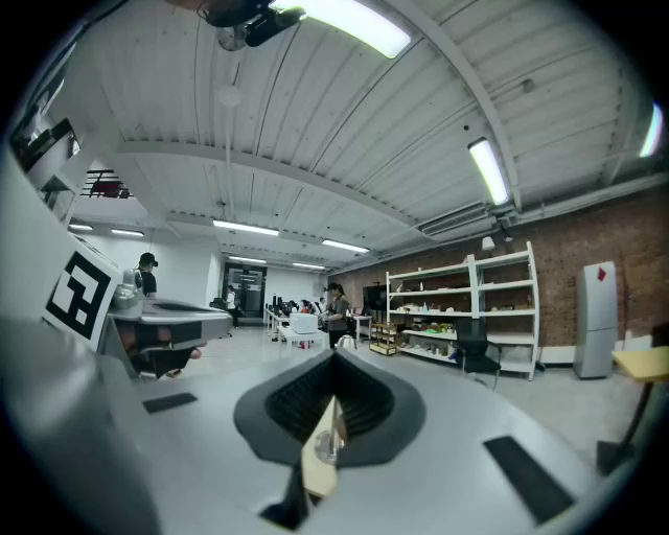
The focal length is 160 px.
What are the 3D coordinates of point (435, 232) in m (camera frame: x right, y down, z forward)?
(1.904, -0.740, 2.701)

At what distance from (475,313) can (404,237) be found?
2282 millimetres

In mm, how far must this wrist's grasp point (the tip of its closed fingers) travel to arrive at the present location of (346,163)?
2082

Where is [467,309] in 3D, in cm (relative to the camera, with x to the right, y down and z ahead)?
(251.9, 74.8, 246.5)

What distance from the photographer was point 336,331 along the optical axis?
96.45 inches

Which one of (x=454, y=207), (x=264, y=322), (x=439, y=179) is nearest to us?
(x=439, y=179)

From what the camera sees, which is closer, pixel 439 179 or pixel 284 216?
pixel 439 179

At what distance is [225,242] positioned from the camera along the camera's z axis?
416.7cm

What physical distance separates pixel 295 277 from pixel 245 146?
15.128 feet

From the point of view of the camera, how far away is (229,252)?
4503mm

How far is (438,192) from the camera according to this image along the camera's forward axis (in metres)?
2.01

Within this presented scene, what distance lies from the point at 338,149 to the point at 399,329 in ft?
11.64

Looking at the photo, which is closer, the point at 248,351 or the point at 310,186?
the point at 310,186

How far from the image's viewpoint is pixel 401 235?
11.567 ft

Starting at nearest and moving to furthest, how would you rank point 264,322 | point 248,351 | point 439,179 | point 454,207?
1. point 439,179
2. point 454,207
3. point 248,351
4. point 264,322

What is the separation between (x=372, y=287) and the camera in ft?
14.63

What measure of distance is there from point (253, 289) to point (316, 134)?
529.2cm

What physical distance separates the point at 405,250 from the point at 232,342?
508.2cm

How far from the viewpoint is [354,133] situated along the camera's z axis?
127.2 centimetres

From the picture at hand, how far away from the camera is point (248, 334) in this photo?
420.1cm

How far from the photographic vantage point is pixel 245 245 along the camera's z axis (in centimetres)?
434.7

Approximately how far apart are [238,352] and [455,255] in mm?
5016

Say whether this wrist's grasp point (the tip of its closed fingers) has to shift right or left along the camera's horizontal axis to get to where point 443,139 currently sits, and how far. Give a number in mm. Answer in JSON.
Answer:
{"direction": "right", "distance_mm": 1123}

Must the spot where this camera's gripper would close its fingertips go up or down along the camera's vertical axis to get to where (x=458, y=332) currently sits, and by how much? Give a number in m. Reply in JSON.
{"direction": "down", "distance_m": 0.817}

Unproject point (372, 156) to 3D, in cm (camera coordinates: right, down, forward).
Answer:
(41.4, -131.4, 154.7)

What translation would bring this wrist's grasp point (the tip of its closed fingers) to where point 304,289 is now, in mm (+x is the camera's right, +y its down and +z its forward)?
(-1157, 650, 5575)

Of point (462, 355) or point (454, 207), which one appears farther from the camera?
point (454, 207)
